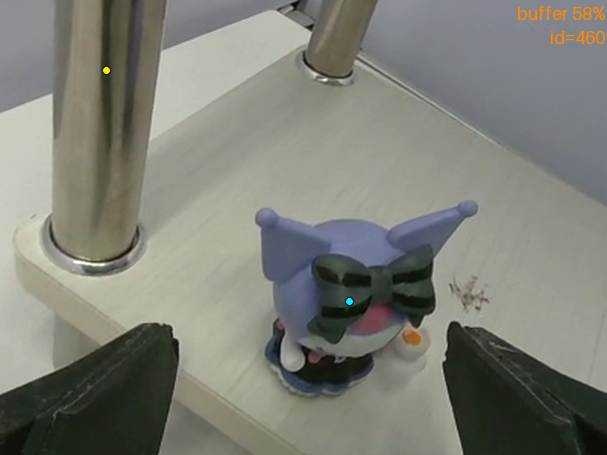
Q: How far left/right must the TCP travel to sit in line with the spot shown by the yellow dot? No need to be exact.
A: Left 2 inches.
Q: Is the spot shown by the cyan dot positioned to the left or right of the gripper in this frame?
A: Right.
